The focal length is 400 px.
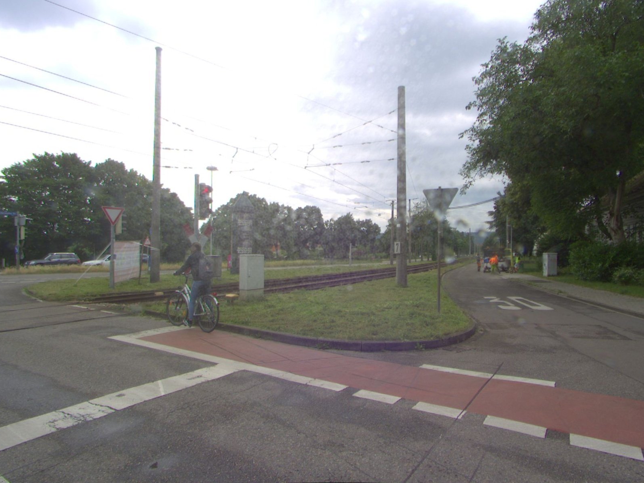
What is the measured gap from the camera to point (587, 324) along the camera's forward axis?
354 inches

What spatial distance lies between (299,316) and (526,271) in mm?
29635

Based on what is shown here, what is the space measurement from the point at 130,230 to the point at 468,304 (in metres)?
52.3

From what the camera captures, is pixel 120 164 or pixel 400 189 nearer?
pixel 400 189

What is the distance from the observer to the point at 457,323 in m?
8.30

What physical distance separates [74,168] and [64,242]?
9710 millimetres

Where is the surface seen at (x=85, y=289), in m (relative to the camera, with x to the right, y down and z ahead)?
(-9.01, 1.76, 15.39)

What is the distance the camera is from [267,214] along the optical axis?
7696cm

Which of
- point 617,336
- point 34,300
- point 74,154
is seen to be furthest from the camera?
point 74,154

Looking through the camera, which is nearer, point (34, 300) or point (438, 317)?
point (438, 317)

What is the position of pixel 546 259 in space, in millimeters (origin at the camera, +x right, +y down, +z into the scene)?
(15245, 1178, 26200)

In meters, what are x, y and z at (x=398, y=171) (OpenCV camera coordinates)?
(3.50, -3.09, 17.99)

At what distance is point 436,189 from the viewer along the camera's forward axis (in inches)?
365

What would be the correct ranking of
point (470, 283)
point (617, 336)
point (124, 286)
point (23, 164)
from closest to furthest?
point (617, 336) → point (124, 286) → point (470, 283) → point (23, 164)

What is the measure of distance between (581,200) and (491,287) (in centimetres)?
775

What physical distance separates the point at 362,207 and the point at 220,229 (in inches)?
1779

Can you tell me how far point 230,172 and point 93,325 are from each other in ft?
38.1

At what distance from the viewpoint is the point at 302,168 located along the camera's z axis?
1805 cm

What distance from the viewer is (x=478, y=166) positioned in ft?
81.0

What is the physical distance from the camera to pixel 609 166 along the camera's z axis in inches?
771

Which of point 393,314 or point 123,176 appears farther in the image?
point 123,176

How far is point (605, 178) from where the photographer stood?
18405 mm

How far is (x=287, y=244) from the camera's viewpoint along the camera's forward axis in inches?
3120
